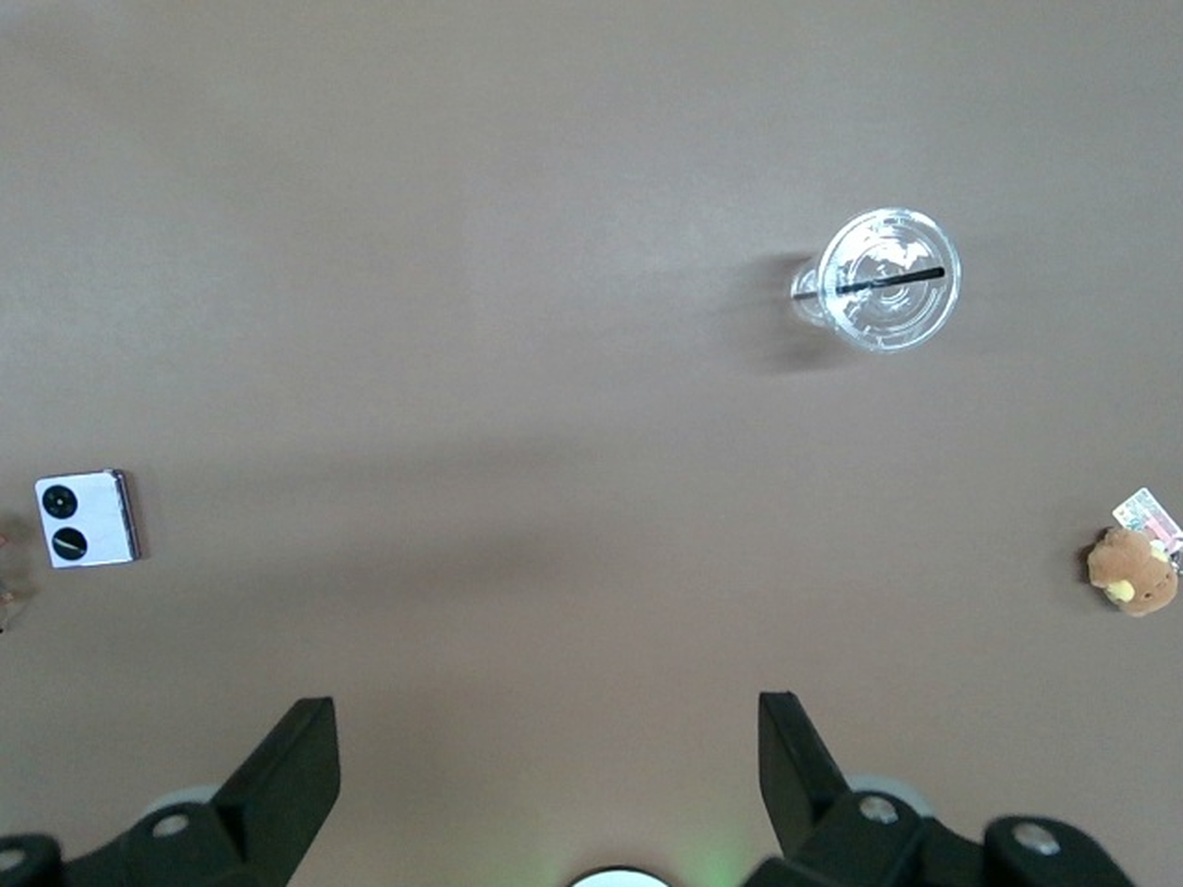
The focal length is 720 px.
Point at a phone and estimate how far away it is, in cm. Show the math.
Position in the image: (85, 518)
Endpoints: (80, 474), (93, 565)
Size in pixels = √((93 - 80)² + (565 - 474)²) = 92 px
True size ≈ 8.5 cm
Depth = focal length · true size / size in pixels = 720 · 8.5 / 92 = 66.5 cm
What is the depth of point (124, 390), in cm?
64.1
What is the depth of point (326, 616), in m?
0.674
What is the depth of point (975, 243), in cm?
61.2
